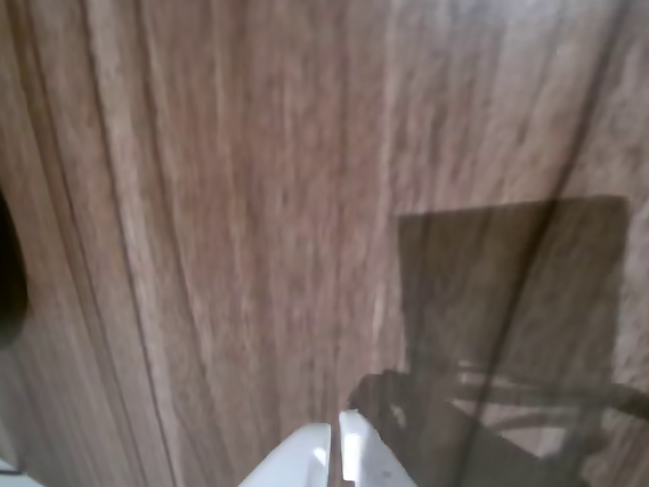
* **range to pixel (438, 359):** 12 centimeters
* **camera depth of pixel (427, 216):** 11 centimeters
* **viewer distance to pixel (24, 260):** 20 centimeters
